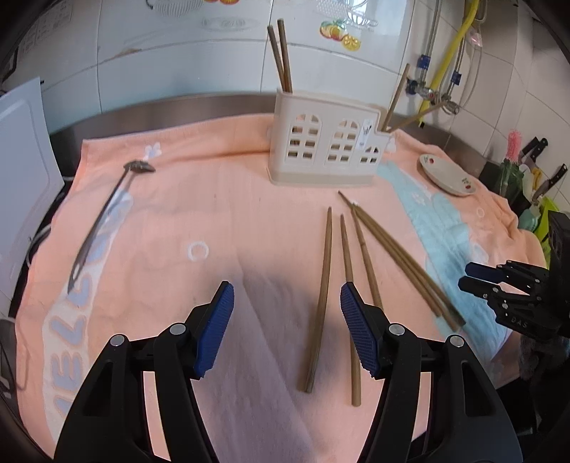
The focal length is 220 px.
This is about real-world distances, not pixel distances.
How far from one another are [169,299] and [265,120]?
341 millimetres

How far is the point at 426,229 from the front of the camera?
316 mm

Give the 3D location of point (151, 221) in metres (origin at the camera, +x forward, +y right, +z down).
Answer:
(0.240, -0.172, -0.011)

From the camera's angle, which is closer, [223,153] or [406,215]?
[406,215]

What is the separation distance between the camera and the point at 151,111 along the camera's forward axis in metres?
0.300

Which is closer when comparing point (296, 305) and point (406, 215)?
point (296, 305)

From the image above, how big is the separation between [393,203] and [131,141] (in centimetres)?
49.3

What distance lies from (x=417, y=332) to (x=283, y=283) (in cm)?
15.9

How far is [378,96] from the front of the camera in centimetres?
43.1

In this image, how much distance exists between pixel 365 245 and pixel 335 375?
0.531 ft

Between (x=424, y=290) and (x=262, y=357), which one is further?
(x=424, y=290)

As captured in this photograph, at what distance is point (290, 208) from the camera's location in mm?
299

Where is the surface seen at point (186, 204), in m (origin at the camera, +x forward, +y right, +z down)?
(0.274, -0.136, -0.035)

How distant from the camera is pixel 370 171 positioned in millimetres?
361

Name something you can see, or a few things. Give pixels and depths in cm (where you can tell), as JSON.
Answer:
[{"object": "yellow hose", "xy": [451, 53]}, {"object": "cream utensil holder", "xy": [328, 150], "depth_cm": 30.7}, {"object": "metal ladle", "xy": [140, 167], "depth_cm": 28.1}, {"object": "peach towel", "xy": [214, 221], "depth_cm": 26.1}]

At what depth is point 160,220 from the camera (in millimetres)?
246

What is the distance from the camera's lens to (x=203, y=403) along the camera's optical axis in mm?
122

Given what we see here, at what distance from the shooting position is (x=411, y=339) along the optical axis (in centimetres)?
6.6
